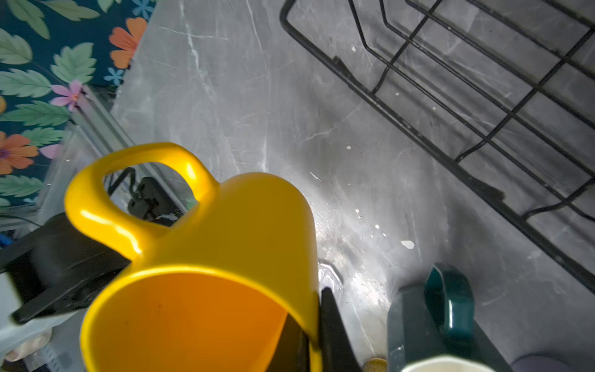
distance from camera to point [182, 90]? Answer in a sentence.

The distance from the camera to point [182, 90] is 31.4cm.

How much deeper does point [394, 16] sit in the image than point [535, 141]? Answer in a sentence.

The front-to-back separation from point [535, 141] back to point [394, 16] is 3.0cm.

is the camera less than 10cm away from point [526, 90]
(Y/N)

N

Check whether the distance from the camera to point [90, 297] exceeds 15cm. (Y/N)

Y

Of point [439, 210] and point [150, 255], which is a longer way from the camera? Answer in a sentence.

Ranking point [439, 210] and point [150, 255] by depth, the farther comes out as point [439, 210].

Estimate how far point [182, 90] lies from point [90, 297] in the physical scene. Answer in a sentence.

Going straight from point [90, 297] to point [182, 90] covers 25.8cm.

